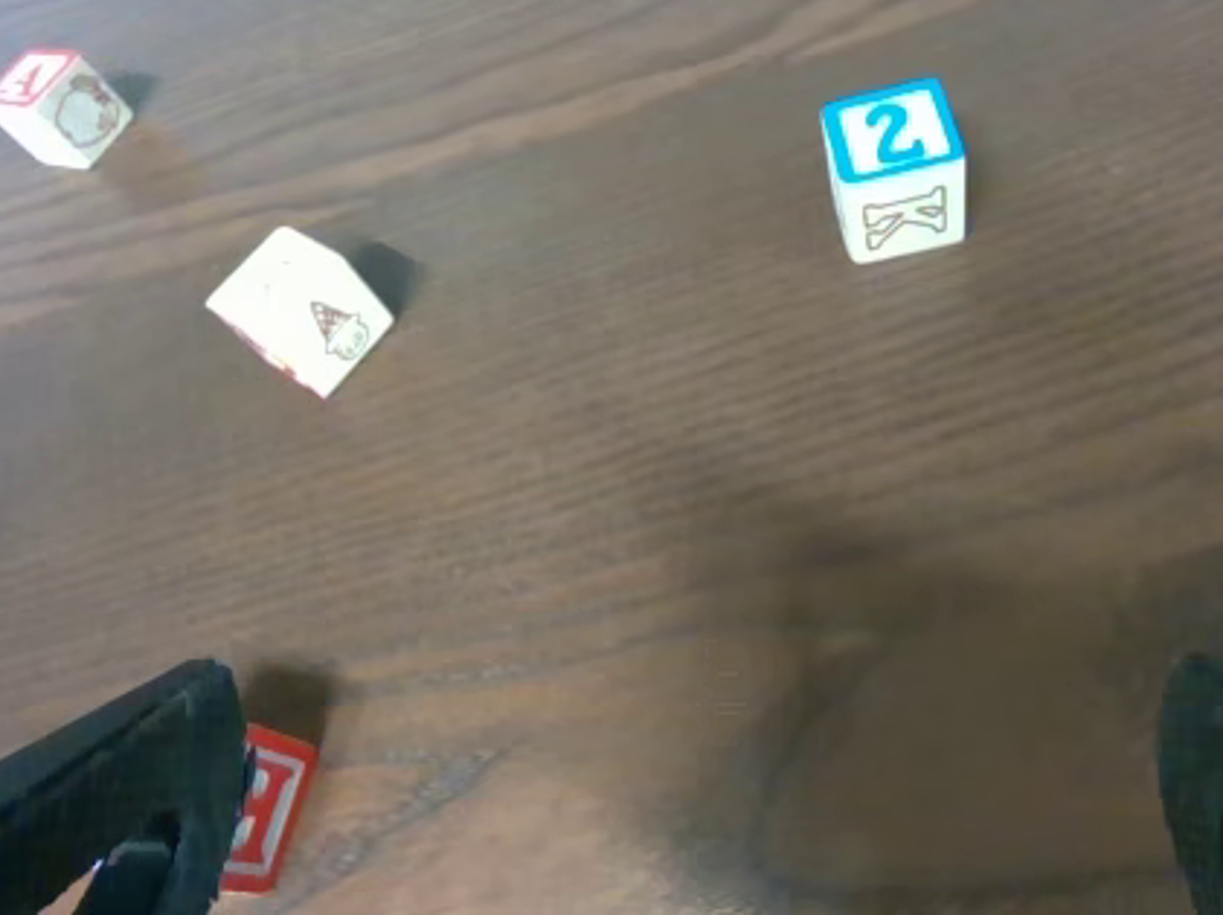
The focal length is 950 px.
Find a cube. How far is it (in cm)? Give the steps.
Pixel: (893, 140)
Opposite edges: (880, 91), (915, 250)
Size in pixels = sqrt((915 - 880)^2 + (250 - 91)^2) = 163 px
True size ≈ 4.0 cm
Distance from the camera = focal length * true size / size in pixels = 950 * 4.0 / 163 = 23.3 cm
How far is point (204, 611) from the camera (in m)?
0.233
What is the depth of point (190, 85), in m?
0.363
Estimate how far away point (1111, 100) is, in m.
0.252
